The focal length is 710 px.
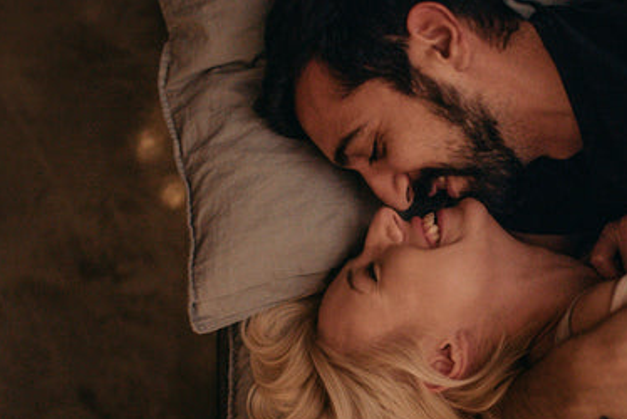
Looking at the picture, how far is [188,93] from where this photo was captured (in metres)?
1.38

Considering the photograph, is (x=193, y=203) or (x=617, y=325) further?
(x=193, y=203)

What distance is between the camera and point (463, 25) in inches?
46.3

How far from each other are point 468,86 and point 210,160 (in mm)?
476

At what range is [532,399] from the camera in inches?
40.0

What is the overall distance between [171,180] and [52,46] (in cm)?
55

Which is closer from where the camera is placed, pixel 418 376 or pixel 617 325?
pixel 617 325

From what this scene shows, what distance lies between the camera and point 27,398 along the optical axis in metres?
1.81

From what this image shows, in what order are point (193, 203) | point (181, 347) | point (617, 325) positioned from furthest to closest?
point (181, 347), point (193, 203), point (617, 325)

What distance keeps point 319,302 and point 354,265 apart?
16 centimetres

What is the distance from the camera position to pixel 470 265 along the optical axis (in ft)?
3.69

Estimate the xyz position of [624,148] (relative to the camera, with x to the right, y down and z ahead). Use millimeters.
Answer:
(478, -94, 1066)

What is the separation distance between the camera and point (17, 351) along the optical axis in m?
1.85

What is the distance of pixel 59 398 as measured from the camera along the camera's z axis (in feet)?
5.93

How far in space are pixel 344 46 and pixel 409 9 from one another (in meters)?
0.12

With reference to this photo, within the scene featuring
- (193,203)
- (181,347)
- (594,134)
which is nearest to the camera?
(594,134)

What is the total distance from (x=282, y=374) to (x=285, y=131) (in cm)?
44

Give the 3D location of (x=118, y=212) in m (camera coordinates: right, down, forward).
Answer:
(-0.52, 0.01, 1.96)

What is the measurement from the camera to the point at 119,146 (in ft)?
6.60

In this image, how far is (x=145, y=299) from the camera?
1.88 metres

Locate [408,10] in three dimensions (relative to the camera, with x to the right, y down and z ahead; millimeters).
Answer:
(158, -325, 1189)

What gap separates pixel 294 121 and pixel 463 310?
461 mm

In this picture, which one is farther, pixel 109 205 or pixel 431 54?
pixel 109 205
